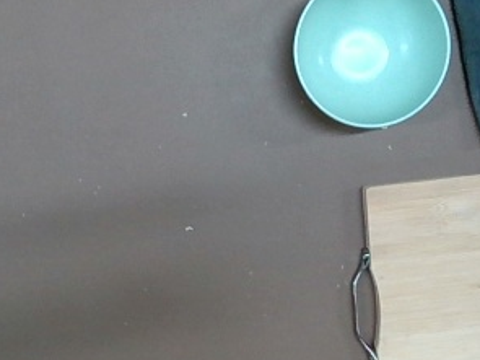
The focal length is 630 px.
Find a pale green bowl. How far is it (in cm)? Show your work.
Pixel: (371, 36)
Edge pixels: (295, 48), (449, 48)
Size in pixels = 449 - 295 = 154 px
Physical size ≈ 13.2 cm
Distance = focal length · physical size / size in pixels = 630 · 13.2 / 154 = 54.0 cm
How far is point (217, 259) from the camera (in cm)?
60.8
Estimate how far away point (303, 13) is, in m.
0.535
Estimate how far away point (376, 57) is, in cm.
57.5
